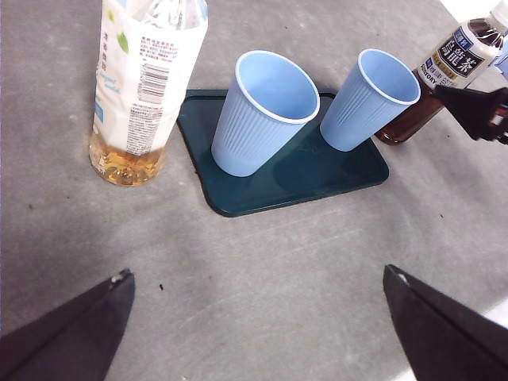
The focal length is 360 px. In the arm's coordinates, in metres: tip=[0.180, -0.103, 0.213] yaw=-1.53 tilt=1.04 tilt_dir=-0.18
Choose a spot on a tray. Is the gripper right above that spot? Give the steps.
Tray: pixel (310, 170)
Where the gripper would land: (167, 378)
Offset right in the image ≈ 0.136 m
Offset up in the image ≈ 0.233 m
Image right, in the arm's axes = (cos(yaw), sin(yaw)) = (cos(-1.53), sin(-1.53)) = (0.041, -0.999)
Image up, in the arm's axes = (-sin(yaw), cos(yaw)) = (0.999, 0.041)
Move = offset right × image right + offset up × image up = 0.136 × (0.041, -0.999) + 0.233 × (0.999, 0.041) = (0.238, -0.126) m
Goal = tip + move = (0.180, -0.103) + (0.238, -0.126) = (0.418, -0.229) m
Length of the move = √(0.238² + (-0.126)²) = 0.269 m
Lined up (within 0.02 m)? 0.269 ≥ 0.02, so no
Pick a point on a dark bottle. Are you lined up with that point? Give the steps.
Dark bottle: pixel (456, 52)
Where the gripper would land: (167, 378)
Offset right in the image ≈ 0.246 m
Offset up in the image ≈ 0.317 m
Image right, in the arm's axes = (cos(yaw), sin(yaw)) = (cos(-1.53), sin(-1.53)) = (0.041, -0.999)
Image up, in the arm's axes = (-sin(yaw), cos(yaw)) = (0.999, 0.041)
Move = offset right × image right + offset up × image up = 0.246 × (0.041, -0.999) + 0.317 × (0.999, 0.041) = (0.327, -0.233) m
Goal = tip + move = (0.180, -0.103) + (0.327, -0.233) = (0.507, -0.336) m
Length of the move = √(0.327² + (-0.233)²) = 0.402 m
Lined up (within 0.02 m)? 0.402 ≥ 0.02, so no
